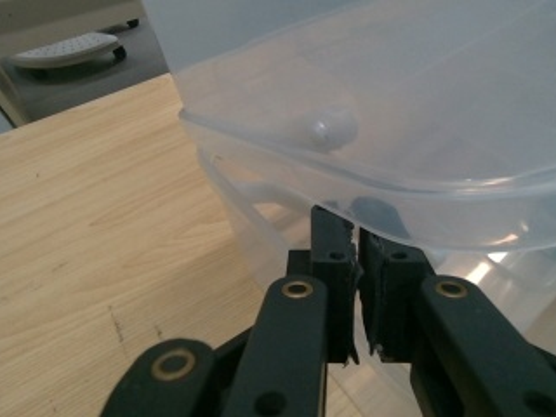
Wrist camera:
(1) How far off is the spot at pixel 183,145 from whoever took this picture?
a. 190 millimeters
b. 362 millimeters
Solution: b. 362 millimeters
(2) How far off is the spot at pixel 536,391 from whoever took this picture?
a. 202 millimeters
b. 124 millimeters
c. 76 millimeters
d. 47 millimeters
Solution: d. 47 millimeters
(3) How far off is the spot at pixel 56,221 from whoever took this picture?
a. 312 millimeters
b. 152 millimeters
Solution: a. 312 millimeters
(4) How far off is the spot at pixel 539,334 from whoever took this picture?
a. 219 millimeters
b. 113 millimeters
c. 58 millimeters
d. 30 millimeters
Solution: a. 219 millimeters
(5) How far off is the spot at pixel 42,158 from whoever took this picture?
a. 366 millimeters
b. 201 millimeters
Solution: a. 366 millimeters
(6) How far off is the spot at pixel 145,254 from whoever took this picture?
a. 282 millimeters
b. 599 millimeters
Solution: a. 282 millimeters
